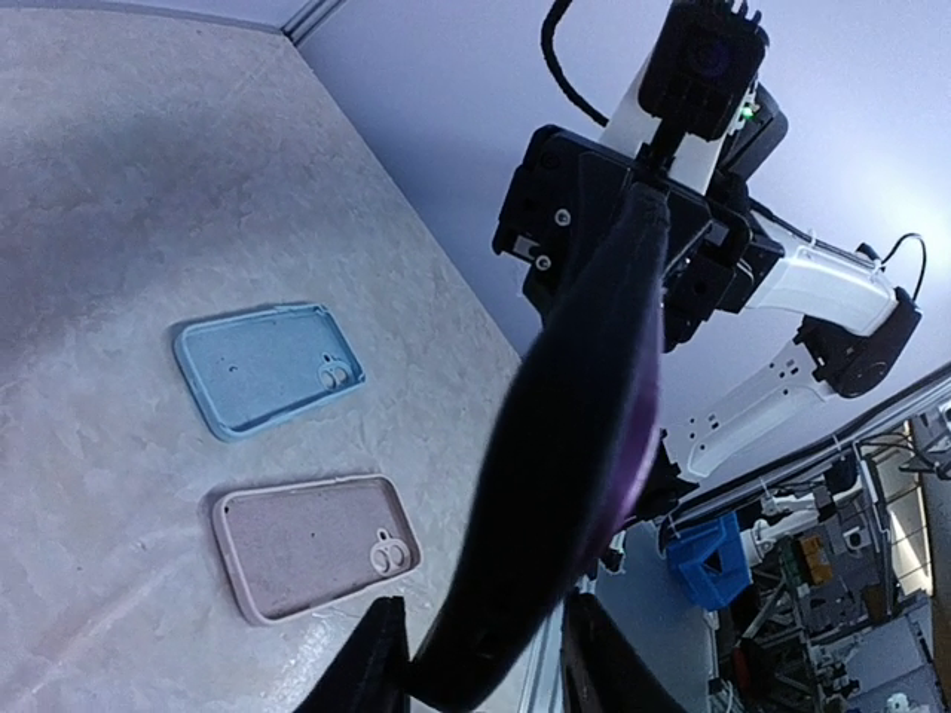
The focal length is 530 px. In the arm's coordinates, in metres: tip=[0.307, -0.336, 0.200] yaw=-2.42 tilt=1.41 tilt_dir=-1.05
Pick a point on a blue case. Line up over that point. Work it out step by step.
Blue case: at (259, 367)
Where the gripper would land: (151, 680)
Offset right in the image: about -0.001 m
Offset up in the image: about 0.208 m
Image right, in the arm's axes = (cos(yaw), sin(yaw)) = (cos(-2.42), sin(-2.42)) = (-0.751, -0.661)
Image up, in the arm's axes = (-sin(yaw), cos(yaw)) = (0.661, -0.751)
Move = offset right * image right + offset up * image up = -0.001 * (-0.751, -0.661) + 0.208 * (0.661, -0.751) = (0.138, -0.156) m
New position = tip + move = (0.307, -0.336) + (0.138, -0.156) = (0.445, -0.492) m
Distance to move = sqrt(0.138^2 + (-0.156)^2) = 0.208 m
Lined up to begin with (within 0.02 m)? 0.208 >= 0.02, so no
